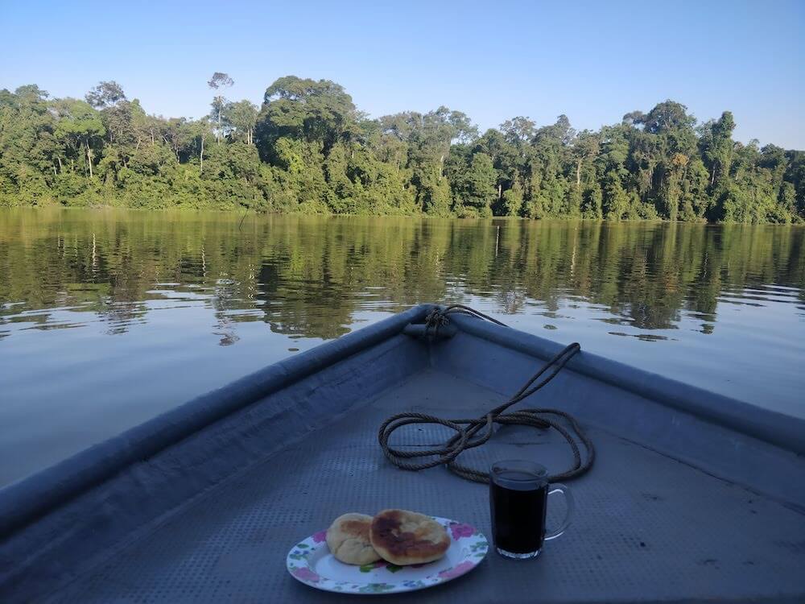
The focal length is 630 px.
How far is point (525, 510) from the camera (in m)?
1.17
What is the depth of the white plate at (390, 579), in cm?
108.5
